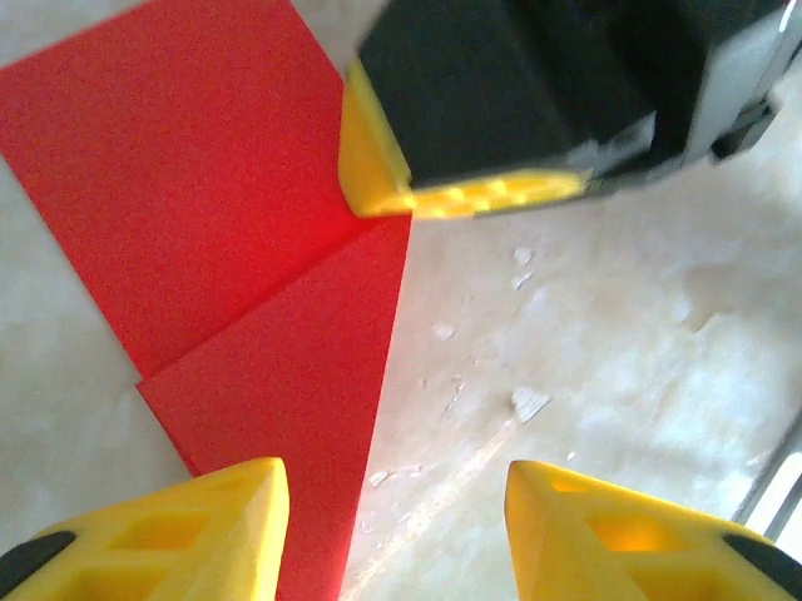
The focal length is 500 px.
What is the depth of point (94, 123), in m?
0.15
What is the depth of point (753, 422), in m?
0.22
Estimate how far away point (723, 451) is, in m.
0.21
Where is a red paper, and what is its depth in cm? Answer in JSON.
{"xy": [168, 137], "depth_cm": 16.0}
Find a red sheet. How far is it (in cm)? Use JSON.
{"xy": [285, 385], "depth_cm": 15.7}
